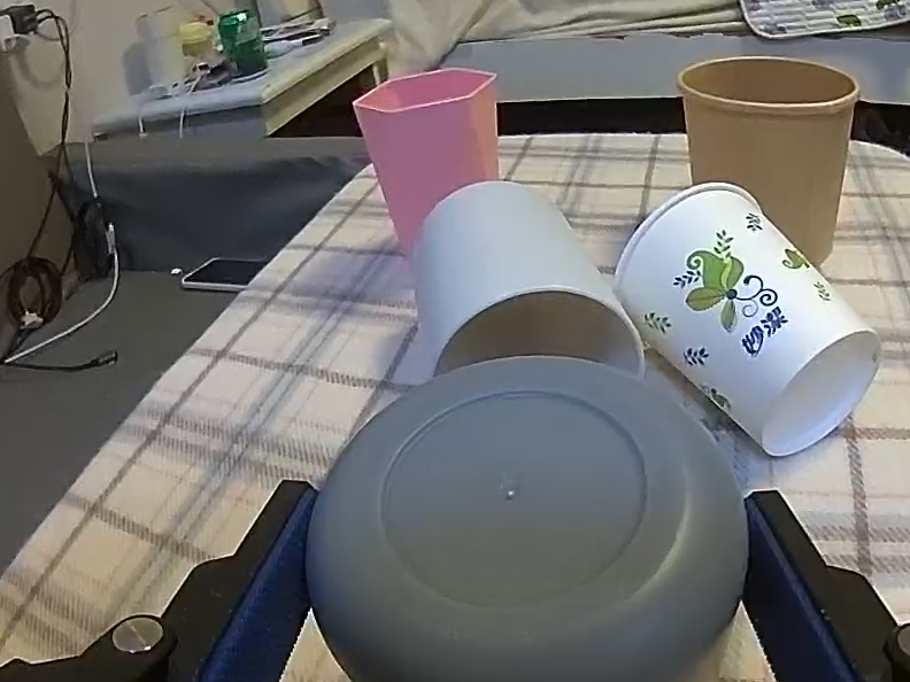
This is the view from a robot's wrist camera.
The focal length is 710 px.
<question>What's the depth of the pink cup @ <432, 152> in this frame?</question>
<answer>That's 0.314 meters.</answer>
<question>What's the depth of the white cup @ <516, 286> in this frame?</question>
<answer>That's 0.210 meters.</answer>
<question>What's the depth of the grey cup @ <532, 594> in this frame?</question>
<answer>That's 0.087 meters.</answer>
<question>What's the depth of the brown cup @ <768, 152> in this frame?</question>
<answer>That's 0.289 meters.</answer>
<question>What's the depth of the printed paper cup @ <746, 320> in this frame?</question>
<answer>That's 0.213 meters.</answer>
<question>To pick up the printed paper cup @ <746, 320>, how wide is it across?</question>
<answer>That'd be about 0.057 meters.</answer>
